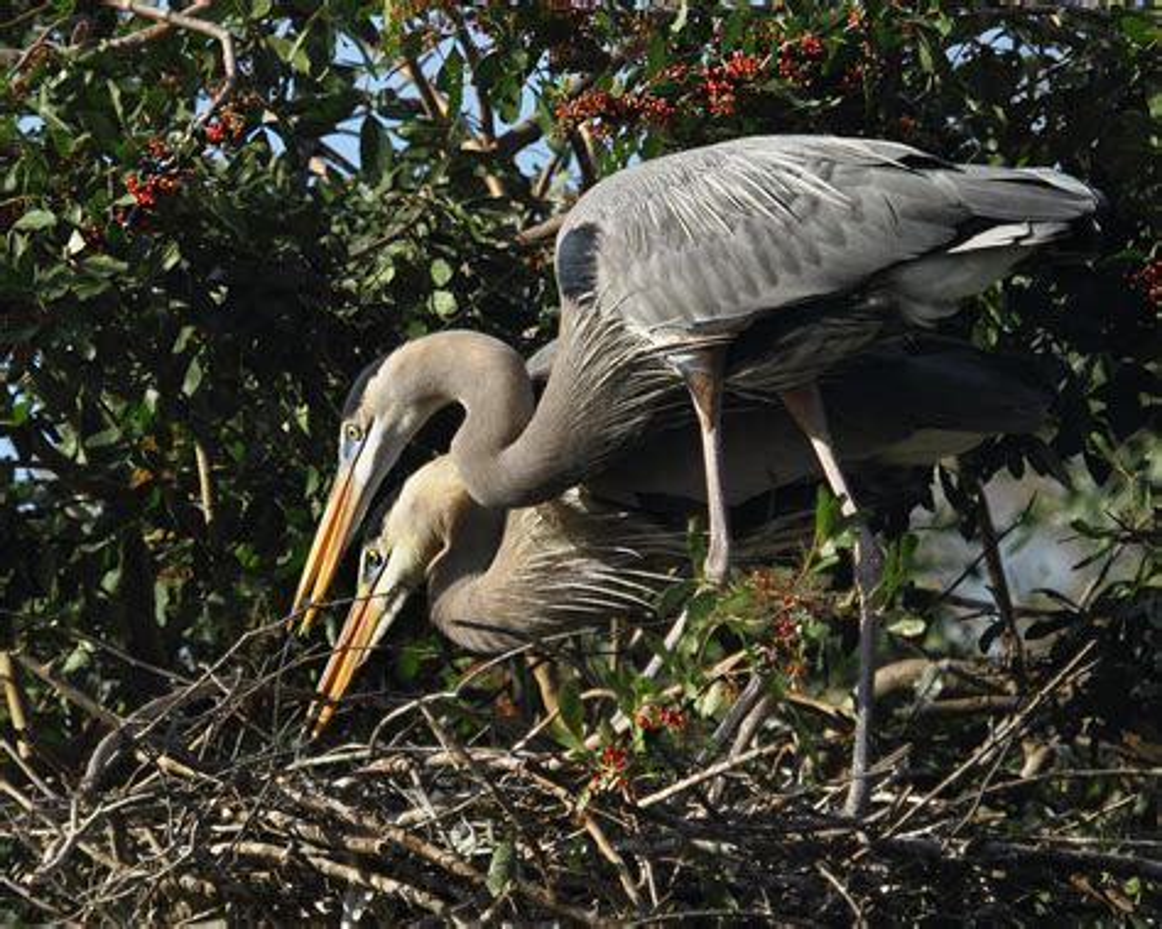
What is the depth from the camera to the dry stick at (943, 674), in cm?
1499.2
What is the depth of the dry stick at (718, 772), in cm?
1113.3
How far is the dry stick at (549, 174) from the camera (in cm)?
1578.1
